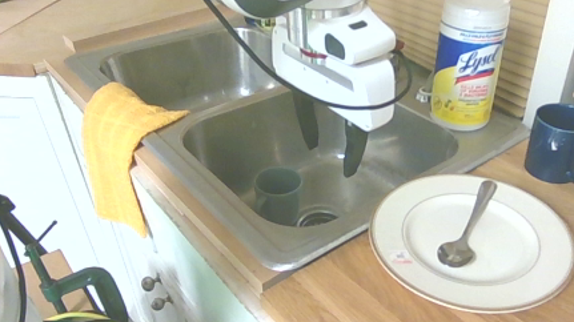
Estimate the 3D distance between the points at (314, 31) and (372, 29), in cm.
6.1
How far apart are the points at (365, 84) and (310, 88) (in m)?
0.115
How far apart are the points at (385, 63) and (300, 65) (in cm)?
12.9
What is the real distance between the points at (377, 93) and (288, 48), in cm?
15.9
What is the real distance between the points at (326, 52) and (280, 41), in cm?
12.7
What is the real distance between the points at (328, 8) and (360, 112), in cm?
11.4
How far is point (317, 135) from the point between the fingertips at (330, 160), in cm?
4.5
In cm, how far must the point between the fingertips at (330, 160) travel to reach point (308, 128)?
5.3
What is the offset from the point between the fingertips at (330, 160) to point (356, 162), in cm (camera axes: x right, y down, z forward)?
3.3, 0.5, -4.3
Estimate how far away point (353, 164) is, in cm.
66.6
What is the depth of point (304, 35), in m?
0.567
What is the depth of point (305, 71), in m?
0.640
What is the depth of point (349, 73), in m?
0.553
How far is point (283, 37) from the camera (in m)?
0.653
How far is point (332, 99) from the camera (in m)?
0.615
